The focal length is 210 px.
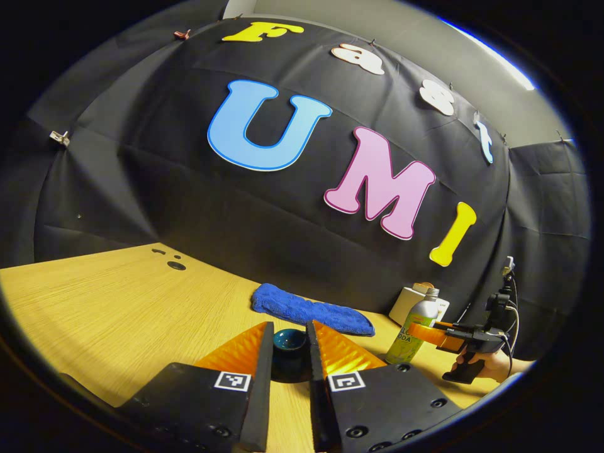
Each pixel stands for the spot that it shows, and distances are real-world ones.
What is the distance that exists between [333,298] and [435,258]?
16.68 inches

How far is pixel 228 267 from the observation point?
572 mm

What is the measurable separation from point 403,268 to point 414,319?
377mm

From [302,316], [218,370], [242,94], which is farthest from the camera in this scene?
[242,94]

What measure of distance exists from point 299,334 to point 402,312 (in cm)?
65.8

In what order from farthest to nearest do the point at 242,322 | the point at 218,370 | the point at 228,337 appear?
the point at 242,322 → the point at 228,337 → the point at 218,370

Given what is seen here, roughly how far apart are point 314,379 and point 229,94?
0.706 metres

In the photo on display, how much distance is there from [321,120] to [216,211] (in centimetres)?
44.8

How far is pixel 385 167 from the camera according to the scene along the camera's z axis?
584 millimetres

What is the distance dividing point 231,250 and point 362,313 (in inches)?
19.84

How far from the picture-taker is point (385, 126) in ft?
1.904

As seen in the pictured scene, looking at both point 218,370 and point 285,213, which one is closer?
point 218,370

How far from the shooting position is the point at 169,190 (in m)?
0.500

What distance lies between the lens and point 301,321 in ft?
1.308

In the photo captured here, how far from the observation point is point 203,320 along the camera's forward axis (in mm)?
275

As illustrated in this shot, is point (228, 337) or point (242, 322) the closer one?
point (228, 337)

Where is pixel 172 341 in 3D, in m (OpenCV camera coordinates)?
(-0.170, 0.173, 0.183)

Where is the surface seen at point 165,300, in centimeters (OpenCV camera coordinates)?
(-24.3, 15.0, 27.8)

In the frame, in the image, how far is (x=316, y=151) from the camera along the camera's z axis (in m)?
0.553

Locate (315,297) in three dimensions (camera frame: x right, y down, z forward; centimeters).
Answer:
(4.6, 25.7, 60.9)

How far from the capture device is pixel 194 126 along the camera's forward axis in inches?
18.38

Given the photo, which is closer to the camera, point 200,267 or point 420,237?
point 200,267

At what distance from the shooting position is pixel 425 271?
0.638 m
